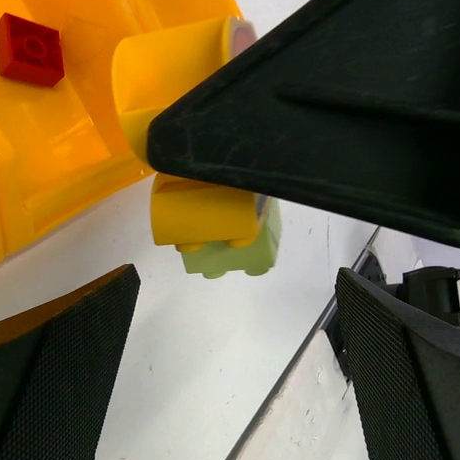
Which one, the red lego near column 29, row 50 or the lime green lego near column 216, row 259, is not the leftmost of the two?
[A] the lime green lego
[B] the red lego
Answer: [A] the lime green lego
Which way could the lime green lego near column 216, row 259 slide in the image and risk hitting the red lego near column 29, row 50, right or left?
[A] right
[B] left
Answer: [B] left
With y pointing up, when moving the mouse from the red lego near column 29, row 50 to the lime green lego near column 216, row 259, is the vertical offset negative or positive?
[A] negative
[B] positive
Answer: [A] negative
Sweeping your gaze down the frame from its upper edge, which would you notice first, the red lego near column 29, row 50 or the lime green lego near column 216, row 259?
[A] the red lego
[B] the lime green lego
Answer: [A] the red lego
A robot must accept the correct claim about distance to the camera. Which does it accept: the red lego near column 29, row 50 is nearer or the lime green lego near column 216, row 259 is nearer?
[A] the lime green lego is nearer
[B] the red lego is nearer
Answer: [A] the lime green lego is nearer
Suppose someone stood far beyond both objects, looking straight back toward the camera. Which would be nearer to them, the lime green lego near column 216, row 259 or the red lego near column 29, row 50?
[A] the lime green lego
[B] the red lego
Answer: [B] the red lego
